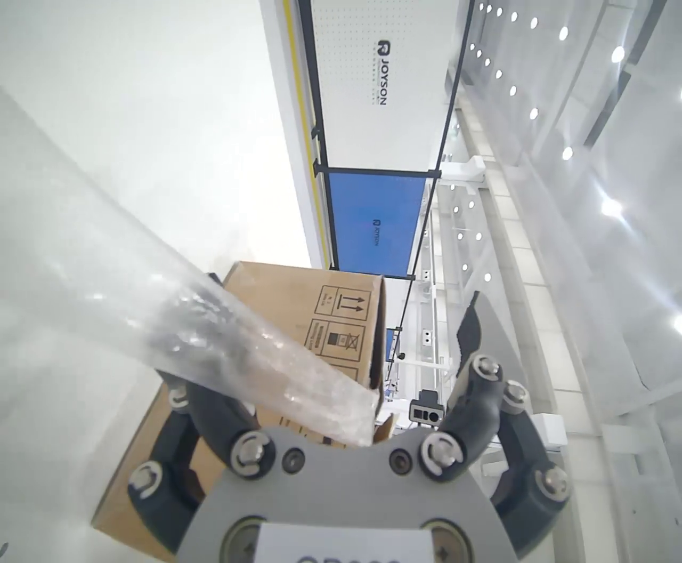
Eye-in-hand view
Q: how far between the point at <439, 64> and the point at <527, 204>
Give it in metres. Just the number.
A: 5.07
Q: What depth does the camera see the box located at <342, 314> at? Give it in metres. Just the number.
A: 0.23
